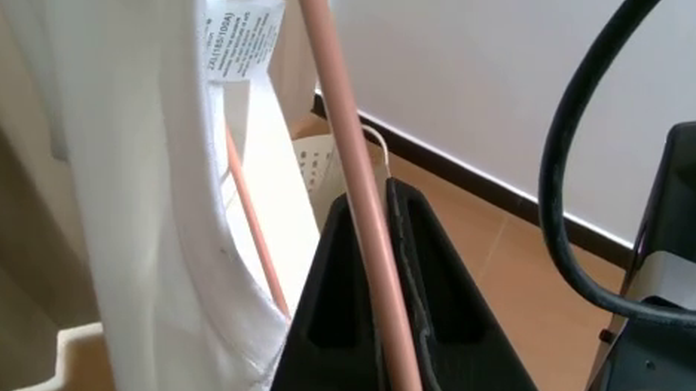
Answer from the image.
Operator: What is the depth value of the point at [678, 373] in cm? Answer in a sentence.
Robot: The range from the camera to the point at [678, 373] is 36.6 centimeters.
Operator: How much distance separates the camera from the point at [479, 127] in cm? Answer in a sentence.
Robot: Measured from the camera, the point at [479, 127] is 148.5 centimeters away.
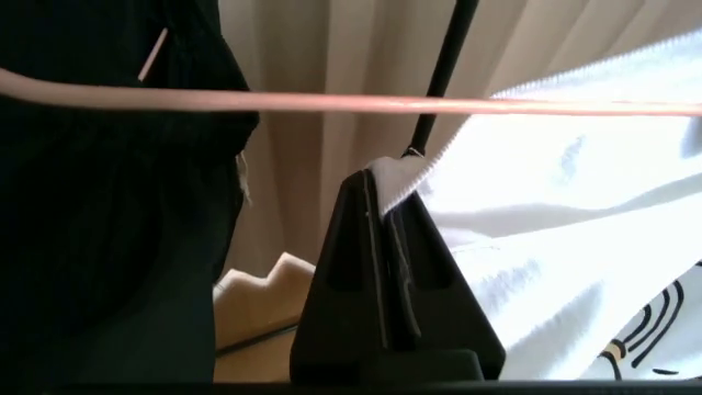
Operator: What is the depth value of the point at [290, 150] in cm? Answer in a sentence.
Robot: The range from the camera to the point at [290, 150] is 81.1 centimeters.
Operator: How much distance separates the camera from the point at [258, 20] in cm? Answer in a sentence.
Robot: Measured from the camera, the point at [258, 20] is 57.6 centimeters away.
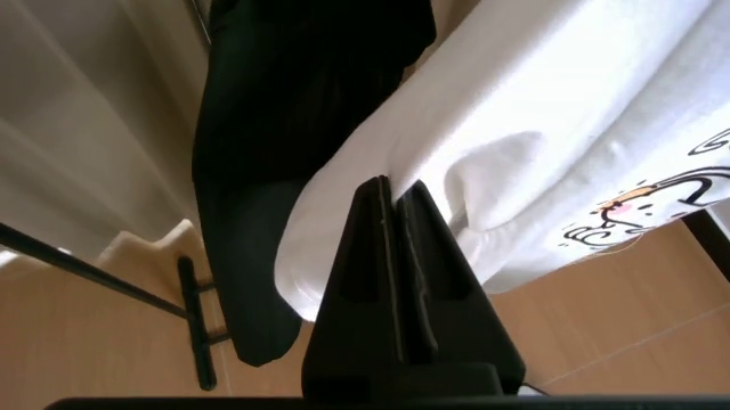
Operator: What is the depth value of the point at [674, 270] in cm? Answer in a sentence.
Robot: The range from the camera to the point at [674, 270] is 126.6 centimeters.
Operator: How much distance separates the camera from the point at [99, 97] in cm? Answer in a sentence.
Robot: Measured from the camera, the point at [99, 97] is 64.2 centimeters away.
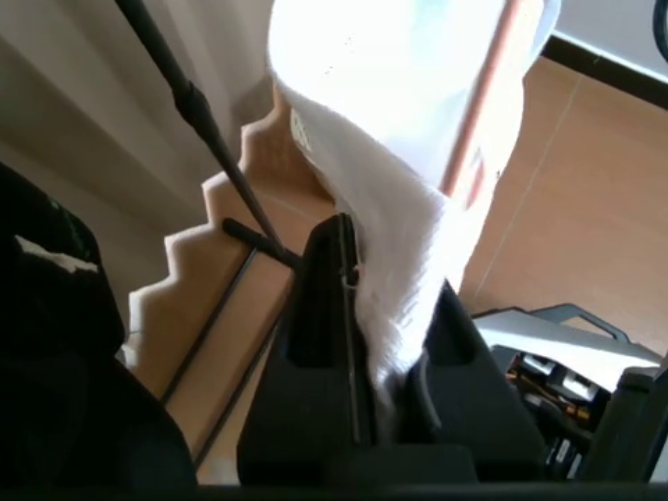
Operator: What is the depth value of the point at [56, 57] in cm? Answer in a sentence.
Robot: The range from the camera to the point at [56, 57] is 64.6 centimeters.
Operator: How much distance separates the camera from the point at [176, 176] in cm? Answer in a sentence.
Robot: Measured from the camera, the point at [176, 176] is 107.0 centimeters away.
